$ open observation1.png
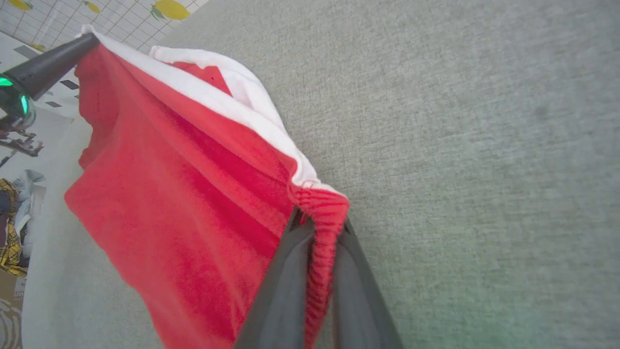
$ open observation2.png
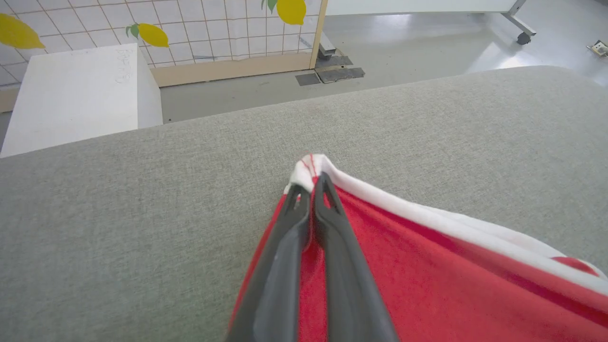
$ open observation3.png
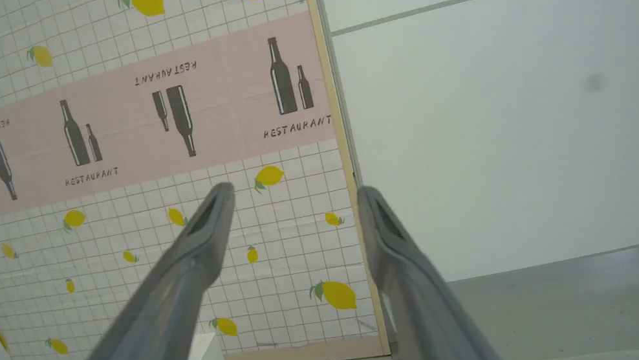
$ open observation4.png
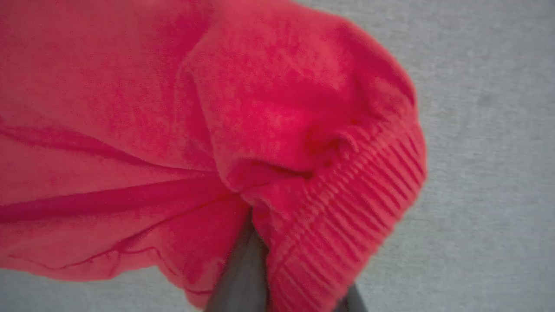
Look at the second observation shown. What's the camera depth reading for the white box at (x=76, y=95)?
425 mm
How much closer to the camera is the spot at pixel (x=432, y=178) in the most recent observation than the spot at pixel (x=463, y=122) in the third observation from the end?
102 mm
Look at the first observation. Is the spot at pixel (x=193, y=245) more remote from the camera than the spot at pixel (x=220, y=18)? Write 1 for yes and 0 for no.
0
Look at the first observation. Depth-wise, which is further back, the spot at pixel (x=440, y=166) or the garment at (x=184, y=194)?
The garment at (x=184, y=194)
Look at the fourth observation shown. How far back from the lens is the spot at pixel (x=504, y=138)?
119 mm
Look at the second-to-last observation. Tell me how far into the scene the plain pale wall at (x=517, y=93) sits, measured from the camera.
923 mm
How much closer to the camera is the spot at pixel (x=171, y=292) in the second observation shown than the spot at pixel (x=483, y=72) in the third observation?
800 mm
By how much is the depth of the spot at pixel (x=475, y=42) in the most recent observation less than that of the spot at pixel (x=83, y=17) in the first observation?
638 mm
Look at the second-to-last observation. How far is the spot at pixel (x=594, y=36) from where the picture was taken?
888 mm
